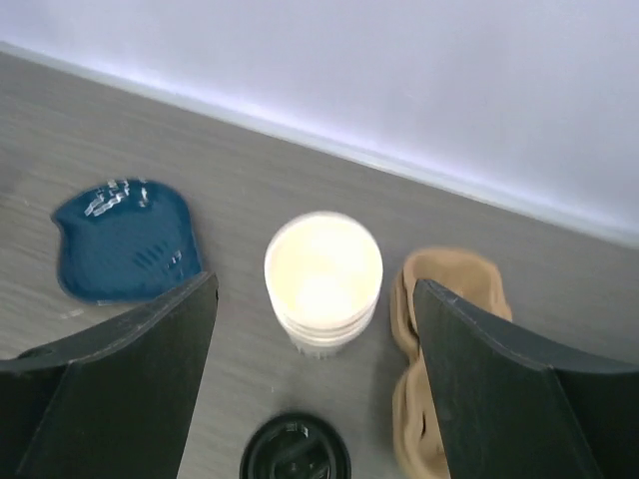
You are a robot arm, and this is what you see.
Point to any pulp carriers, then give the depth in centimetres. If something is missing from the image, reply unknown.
(459, 271), 39.7 centimeters
